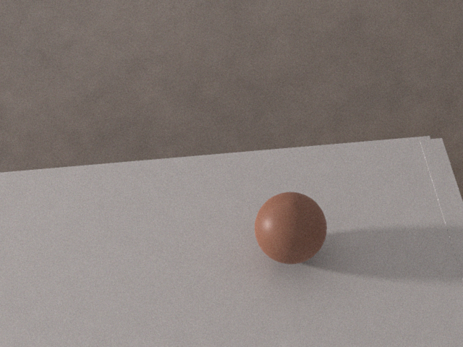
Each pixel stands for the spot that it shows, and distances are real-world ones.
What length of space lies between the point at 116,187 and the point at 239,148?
0.61 m

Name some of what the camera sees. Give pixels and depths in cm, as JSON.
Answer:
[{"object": "ball", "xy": [290, 228], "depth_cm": 68.3}]

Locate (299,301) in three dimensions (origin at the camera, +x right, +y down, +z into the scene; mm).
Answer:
(39, 74, 693)

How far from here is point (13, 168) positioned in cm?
126.4

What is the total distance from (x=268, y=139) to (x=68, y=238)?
2.180ft

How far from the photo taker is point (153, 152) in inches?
52.06

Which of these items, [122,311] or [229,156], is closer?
[122,311]

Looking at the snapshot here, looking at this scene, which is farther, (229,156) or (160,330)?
(229,156)

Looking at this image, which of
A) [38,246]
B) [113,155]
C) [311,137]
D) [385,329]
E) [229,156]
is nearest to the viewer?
[385,329]

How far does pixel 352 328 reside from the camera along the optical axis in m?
0.68

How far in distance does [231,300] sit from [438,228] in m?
0.14

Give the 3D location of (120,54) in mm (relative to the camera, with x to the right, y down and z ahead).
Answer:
(-113, -121, 1208)

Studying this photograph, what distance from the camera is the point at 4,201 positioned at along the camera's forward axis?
2.467 ft

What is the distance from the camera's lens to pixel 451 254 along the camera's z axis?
0.72 m

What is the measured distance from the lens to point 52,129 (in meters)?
1.25

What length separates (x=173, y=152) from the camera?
4.373ft

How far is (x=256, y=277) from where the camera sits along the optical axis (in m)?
0.71

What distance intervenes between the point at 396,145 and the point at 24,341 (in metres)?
0.27
